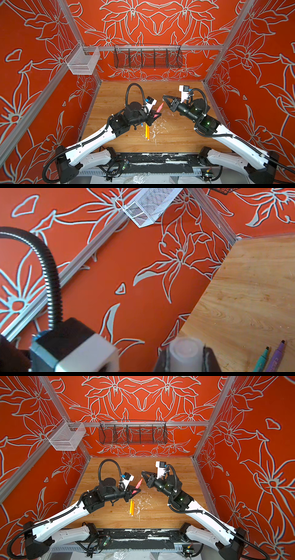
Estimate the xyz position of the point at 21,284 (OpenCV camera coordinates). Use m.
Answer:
(-0.346, 0.002, 0.663)

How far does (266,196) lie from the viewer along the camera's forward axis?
0.59 metres

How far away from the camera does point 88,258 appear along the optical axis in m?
0.70

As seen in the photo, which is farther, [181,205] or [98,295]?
[181,205]

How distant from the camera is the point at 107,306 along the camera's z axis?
745 mm

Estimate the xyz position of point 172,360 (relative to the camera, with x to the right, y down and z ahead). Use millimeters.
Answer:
(12, 32, 95)

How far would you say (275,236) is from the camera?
68.1cm

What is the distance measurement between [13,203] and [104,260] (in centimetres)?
28.8

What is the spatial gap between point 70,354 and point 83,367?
0.01 m

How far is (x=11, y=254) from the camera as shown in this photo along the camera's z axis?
646mm

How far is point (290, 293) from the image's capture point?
48.7cm

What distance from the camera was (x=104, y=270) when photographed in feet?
2.39

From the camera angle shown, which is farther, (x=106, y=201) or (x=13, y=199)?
(x=106, y=201)

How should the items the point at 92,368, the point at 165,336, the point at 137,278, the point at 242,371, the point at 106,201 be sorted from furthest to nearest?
1. the point at 165,336
2. the point at 137,278
3. the point at 106,201
4. the point at 242,371
5. the point at 92,368

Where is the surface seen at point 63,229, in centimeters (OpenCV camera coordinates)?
(-25.5, -15.3, 67.9)

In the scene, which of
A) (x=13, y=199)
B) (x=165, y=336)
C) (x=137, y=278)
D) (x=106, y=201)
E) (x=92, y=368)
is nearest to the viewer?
(x=92, y=368)

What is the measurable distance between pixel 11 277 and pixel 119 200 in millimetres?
379

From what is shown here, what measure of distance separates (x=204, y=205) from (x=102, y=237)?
0.45 meters

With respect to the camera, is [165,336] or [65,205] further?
[165,336]

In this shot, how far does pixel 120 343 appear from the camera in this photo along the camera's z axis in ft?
2.54

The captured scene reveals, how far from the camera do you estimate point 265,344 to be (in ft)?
1.55

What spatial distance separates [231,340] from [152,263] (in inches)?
14.92

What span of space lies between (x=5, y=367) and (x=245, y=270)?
676 millimetres
